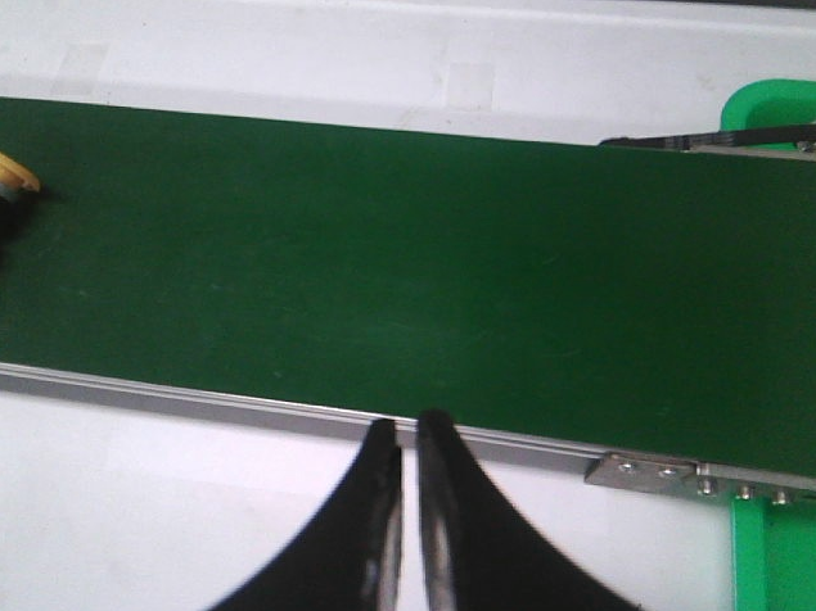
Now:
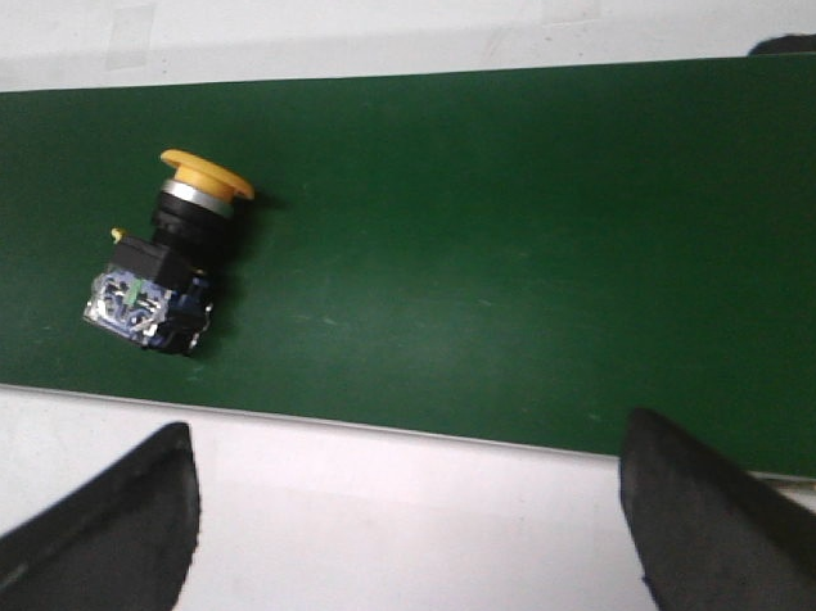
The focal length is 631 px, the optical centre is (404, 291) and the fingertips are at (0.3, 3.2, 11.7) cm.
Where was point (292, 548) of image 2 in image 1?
[173, 533]
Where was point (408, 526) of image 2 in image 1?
[287, 513]
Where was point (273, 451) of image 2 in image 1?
[164, 443]
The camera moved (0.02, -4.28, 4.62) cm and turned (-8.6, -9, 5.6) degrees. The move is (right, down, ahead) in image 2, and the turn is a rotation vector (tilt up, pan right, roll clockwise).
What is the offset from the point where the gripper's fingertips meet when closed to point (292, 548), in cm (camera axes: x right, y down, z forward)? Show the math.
In image 1: (173, 533)
Lens distortion: small
With the camera's turn undone = (173, 533) rotated by (8.6, 9, -5.6) degrees = (306, 437)
Disparity in y = 437 - 548 = -111 px
Pixels from centre = 437 - 291 = 146 px
Depth = (focal length * move down - pixels from centre * move ahead) / disparity = (631 * (-4.28) - 146 * 4.62) / (-111) = (-2700.68 - 674.52) / (-111) = -3375.2 / (-111) = 30.4 cm
Right of the camera = (x - centre x) * depth / focal length = (292 - 404) * 30.4 / 631 = -5.4 cm
Down from the camera = (y - centre y) * depth / focal length = (548 - 291) * 30.4 / 631 = 12.4 cm
Offset = (right, down, depth) - fingertips = (-5.4, 12.4, 30.4) - (0.3, 3.2, 11.7) = (-5.7, 9.2, 18.7) cm
Between the fingers? no
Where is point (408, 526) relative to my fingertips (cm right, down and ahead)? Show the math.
In image 1: (287, 513)
Lens distortion: small
With the camera's turn undone = (287, 513) rotated by (8.6, 9, -5.6) degrees = (407, 414)
Disparity in y = 414 - 526 = -112 px
Pixels from centre = 414 - 291 = 123 px
Depth = (focal length * move down - pixels from centre * move ahead) / disparity = (631 * (-4.28) - 123 * 4.62) / (-112) = (-2700.68 - 568.26) / (-112) = -3268.94 / (-112) = 29.2 cm
Right of the camera = (x - centre x) * depth / focal length = (408 - 404) * 29.2 / 631 = 0.2 cm
Down from the camera = (y - centre y) * depth / focal length = (526 - 291) * 29.2 / 631 = 10.9 cm
Offset = (right, down, depth) - fingertips = (0.2, 10.9, 29.2) - (0.3, 3.2, 11.7) = (-0.1, 7.7, 17.5) cm
Between the fingers? no
